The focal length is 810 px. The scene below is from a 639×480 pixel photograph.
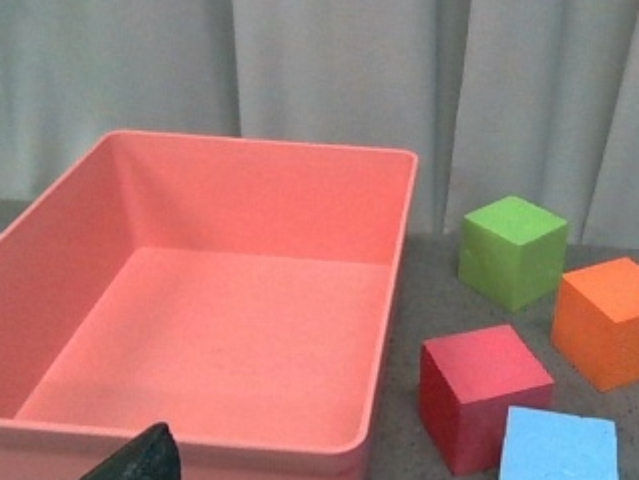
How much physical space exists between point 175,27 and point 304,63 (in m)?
0.108

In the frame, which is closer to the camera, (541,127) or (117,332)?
(117,332)

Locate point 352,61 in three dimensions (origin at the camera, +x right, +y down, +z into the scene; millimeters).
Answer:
(29, -143, 664)

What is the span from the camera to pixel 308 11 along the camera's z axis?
652 mm

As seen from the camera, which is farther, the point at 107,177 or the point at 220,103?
the point at 220,103

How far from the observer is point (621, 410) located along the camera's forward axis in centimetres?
50.9

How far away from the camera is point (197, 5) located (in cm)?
68.1

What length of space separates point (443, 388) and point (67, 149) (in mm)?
465

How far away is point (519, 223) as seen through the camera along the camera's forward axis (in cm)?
61.2

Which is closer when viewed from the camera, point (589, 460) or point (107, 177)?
point (589, 460)

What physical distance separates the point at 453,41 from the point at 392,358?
0.268 m

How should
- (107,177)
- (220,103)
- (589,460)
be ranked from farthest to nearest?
(220,103) → (107,177) → (589,460)

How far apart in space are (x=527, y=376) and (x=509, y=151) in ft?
0.895

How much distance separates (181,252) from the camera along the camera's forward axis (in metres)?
0.694

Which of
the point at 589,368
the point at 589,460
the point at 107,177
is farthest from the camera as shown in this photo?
the point at 107,177

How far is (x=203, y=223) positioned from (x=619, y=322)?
347 mm

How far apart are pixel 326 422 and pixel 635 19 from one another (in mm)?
378

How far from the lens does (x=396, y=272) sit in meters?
0.468

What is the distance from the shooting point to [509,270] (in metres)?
0.600

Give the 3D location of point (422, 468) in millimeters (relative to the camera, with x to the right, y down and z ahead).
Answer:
(62, 137, 468)

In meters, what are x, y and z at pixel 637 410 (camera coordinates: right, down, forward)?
(0.213, 0.114, 0.508)

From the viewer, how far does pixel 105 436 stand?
356 mm

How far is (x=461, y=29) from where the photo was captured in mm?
652
